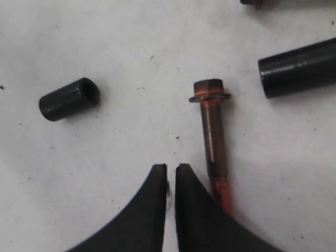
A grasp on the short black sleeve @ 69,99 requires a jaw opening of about 0.017 m.
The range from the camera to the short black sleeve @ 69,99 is 0.152 m.
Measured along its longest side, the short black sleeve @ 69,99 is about 0.038 m.
